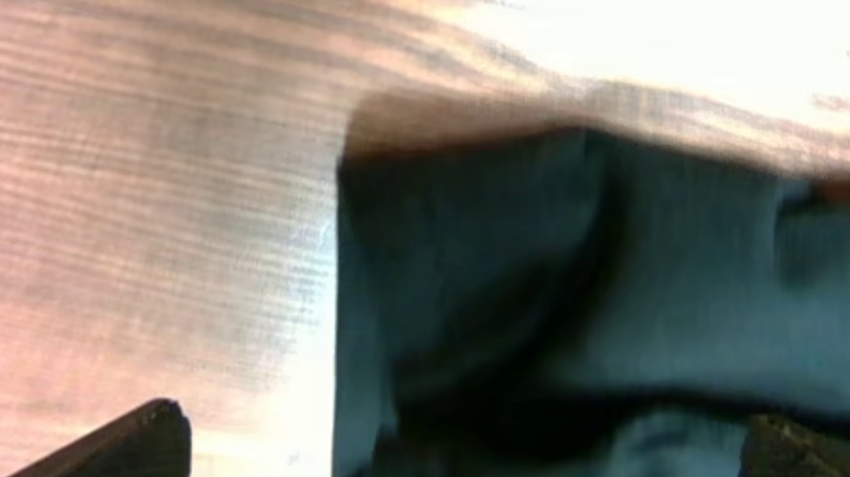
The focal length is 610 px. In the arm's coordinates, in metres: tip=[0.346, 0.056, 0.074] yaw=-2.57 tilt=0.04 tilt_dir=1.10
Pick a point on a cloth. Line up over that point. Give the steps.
Cloth: at (610, 292)
Going straight down, the gripper lands at: (475, 203)
Error right in the picture: about 0.040 m
Error up in the picture: about -0.026 m
Picture right, in the arm's axes = (cos(yaw), sin(yaw)) = (cos(-2.57), sin(-2.57)) = (-0.841, -0.541)
Picture up, in the arm's axes = (-sin(yaw), cos(yaw)) = (0.541, -0.841)
Move = error right * picture right + error up * picture up = 0.040 * (-0.841, -0.541) + (-0.026) * (0.541, -0.841) = (-0.048, 0.000) m
New position = tip + move = (0.346, 0.056) + (-0.048, 0.000) = (0.298, 0.056) m
Distance to move = sqrt((-0.048)^2 + 0.000^2) = 0.048 m
Lined up before the move (within 0.02 m)? 0.048 >= 0.02, so no
